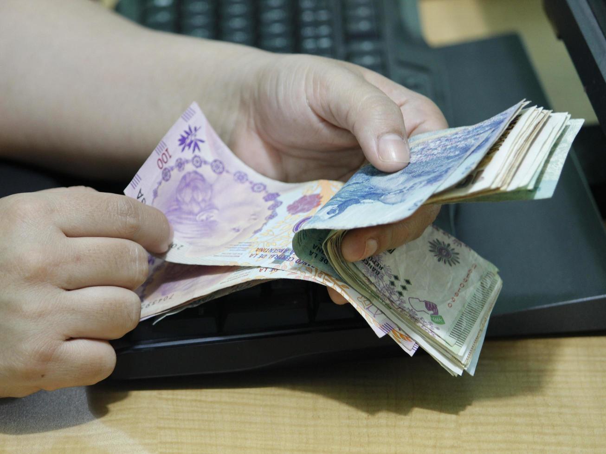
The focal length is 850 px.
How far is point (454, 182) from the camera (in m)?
0.27
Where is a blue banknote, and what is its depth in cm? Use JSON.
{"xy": [412, 179], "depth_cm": 29.7}
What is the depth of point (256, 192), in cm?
36.1
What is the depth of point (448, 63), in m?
0.44
